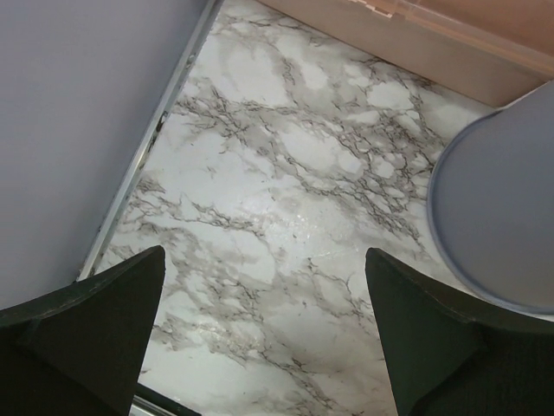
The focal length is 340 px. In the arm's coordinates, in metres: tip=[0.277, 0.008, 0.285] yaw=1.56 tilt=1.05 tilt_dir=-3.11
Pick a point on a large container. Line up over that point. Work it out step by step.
Large container: at (487, 49)
Where the gripper would land: (289, 266)
Gap right in the picture ≈ 0.202 m
Gap up in the picture ≈ 0.207 m
Picture right, in the arm's axes = (cos(yaw), sin(yaw)) = (cos(1.56), sin(1.56)) = (0.011, 1.000)
Picture up, in the arm's axes = (-sin(yaw), cos(yaw)) = (-1.000, 0.011)
Move = gap right × picture right + gap up × picture up = 0.202 × (0.011, 1.000) + 0.207 × (-1.000, 0.011) = (-0.205, 0.204) m
Goal = tip + move = (0.277, 0.008) + (-0.205, 0.204) = (0.072, 0.212) m
Distance to move = √((-0.205)² + 0.204²) = 0.289 m
Lined up before moving (within 0.02 m)? 0.289 ≥ 0.02, so no
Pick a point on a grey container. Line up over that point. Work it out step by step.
Grey container: at (491, 186)
Where the gripper would land: (289, 266)
Gap right in the picture ≈ 0.185 m
Gap up in the picture ≈ 0.067 m
Picture right, in the arm's axes = (cos(yaw), sin(yaw)) = (cos(1.56), sin(1.56)) = (0.011, 1.000)
Picture up, in the arm's axes = (-sin(yaw), cos(yaw)) = (-1.000, 0.011)
Move = gap right × picture right + gap up × picture up = 0.185 × (0.011, 1.000) + 0.067 × (-1.000, 0.011) = (-0.065, 0.186) m
Goal = tip + move = (0.277, 0.008) + (-0.065, 0.186) = (0.212, 0.194) m
Distance to move = √((-0.065)² + 0.186²) = 0.197 m
Lined up before moving (within 0.02 m)? 0.197 ≥ 0.02, so no
